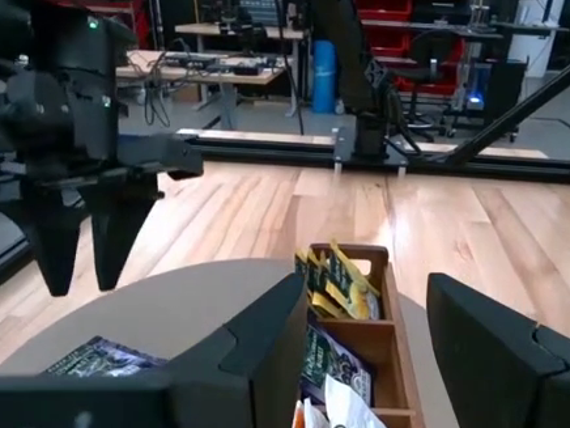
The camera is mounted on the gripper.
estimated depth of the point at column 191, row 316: 15.2 inches.
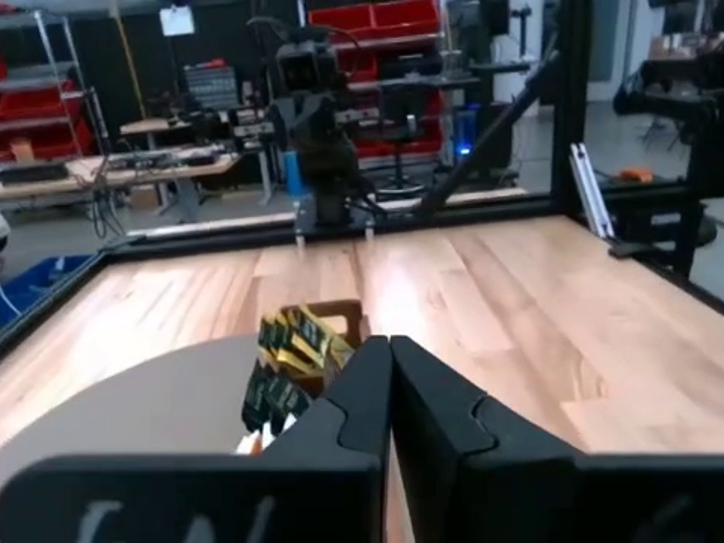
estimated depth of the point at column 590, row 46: 26.2 inches.
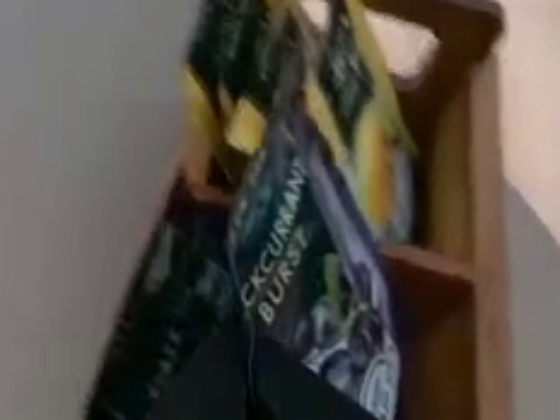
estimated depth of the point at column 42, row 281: 7.8 inches.
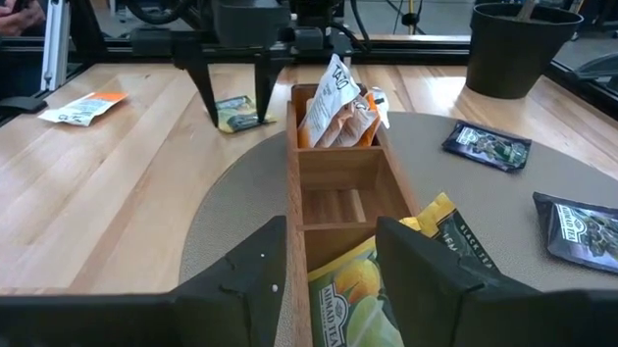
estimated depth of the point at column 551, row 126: 14.6 inches.
